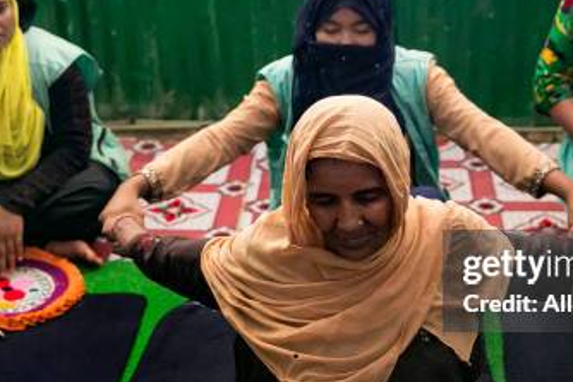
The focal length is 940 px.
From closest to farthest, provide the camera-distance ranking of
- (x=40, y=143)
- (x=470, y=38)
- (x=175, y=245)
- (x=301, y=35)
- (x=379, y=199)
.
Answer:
(x=379, y=199) < (x=175, y=245) < (x=301, y=35) < (x=40, y=143) < (x=470, y=38)

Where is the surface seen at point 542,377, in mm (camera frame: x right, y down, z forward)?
(750, 547, 2713)

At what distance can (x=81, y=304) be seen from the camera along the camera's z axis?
3199 millimetres

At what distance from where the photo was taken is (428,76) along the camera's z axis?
8.72 ft

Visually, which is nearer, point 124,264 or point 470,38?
point 124,264

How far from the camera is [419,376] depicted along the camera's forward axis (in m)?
1.88

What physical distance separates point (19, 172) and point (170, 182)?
1.22m

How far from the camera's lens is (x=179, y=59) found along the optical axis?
14.8ft

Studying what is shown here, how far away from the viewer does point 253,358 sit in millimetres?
2020

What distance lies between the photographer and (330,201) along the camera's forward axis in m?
1.74

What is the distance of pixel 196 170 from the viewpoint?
97.1 inches

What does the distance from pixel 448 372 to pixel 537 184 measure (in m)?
0.64

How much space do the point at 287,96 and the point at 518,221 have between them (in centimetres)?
140

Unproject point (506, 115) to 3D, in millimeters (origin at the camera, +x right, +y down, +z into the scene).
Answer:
(1060, -363, 4439)

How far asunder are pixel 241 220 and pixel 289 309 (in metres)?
1.91

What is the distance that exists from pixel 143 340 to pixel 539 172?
4.69 ft

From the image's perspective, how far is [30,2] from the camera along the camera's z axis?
10.8ft

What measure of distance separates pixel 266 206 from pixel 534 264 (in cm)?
183

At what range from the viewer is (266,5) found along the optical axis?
171 inches

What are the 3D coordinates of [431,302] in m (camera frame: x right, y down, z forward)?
(0.29, 0.23, 1.89)

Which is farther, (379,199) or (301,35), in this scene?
(301,35)

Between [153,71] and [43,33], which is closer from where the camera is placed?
[43,33]

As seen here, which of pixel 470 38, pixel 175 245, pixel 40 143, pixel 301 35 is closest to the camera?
pixel 175 245
